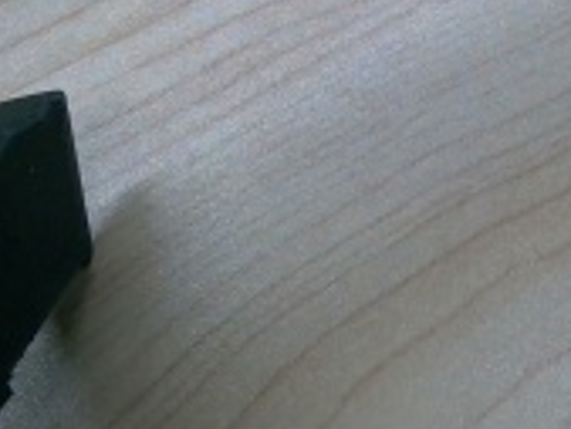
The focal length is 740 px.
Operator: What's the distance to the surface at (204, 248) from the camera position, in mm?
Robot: 99 millimetres.
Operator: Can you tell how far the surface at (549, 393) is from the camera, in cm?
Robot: 9 centimetres.
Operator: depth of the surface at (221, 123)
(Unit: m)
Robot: 0.10 metres.
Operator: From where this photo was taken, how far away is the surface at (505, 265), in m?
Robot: 0.09 metres.
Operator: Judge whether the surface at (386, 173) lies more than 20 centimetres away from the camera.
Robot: No.
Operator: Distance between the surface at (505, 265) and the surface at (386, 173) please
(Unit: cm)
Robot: 2 centimetres.
